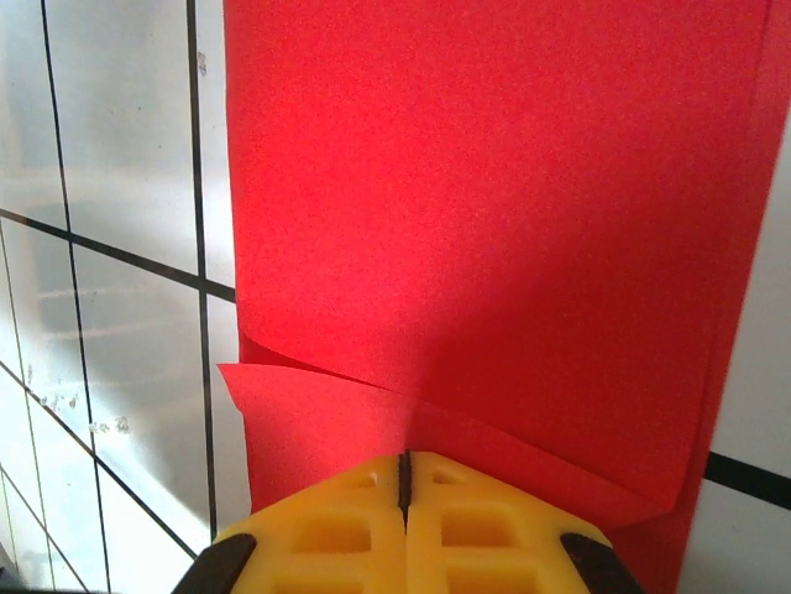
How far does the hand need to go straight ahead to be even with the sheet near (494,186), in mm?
The forward distance from the fingertips along the tool axis to the sheet near (494,186) is 7 mm.
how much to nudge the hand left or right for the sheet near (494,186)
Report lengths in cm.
Lining my fingers up with the sheet near (494,186) takes a sideways move of 1.3 cm to the right.
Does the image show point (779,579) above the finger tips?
No.
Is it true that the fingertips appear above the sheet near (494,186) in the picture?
No.
